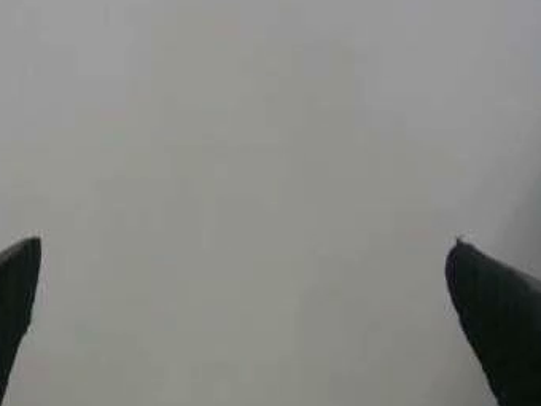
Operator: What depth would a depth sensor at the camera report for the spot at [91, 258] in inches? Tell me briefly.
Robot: 18.4 in, roughly.
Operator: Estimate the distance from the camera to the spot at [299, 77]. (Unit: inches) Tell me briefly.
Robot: It's roughly 17.5 in from the lens.
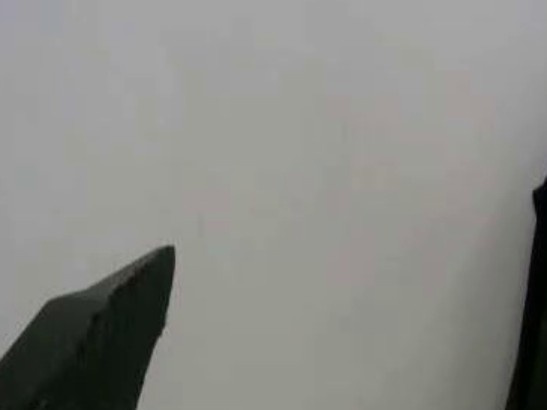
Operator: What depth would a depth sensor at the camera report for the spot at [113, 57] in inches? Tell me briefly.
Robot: 18.8 in, roughly.
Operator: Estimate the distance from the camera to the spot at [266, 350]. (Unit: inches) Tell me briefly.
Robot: It's roughly 19.6 in from the lens.
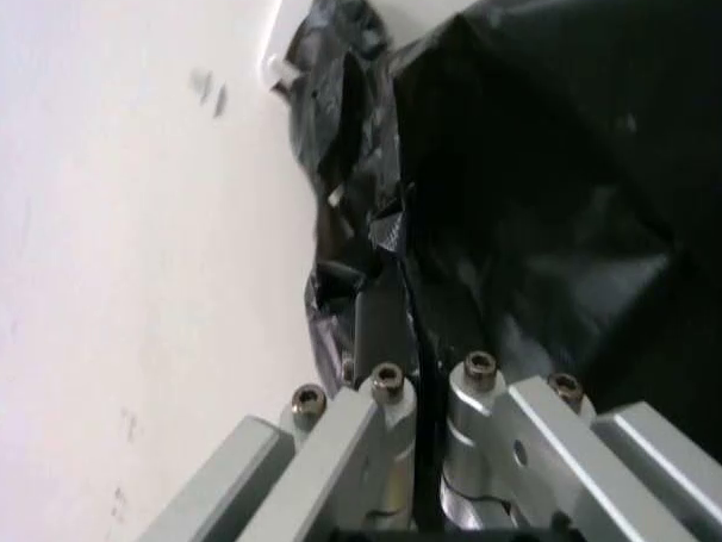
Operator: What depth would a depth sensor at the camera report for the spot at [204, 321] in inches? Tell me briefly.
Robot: 12.0 in, roughly.
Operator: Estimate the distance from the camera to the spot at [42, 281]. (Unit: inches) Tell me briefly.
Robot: It's roughly 14.6 in from the lens.
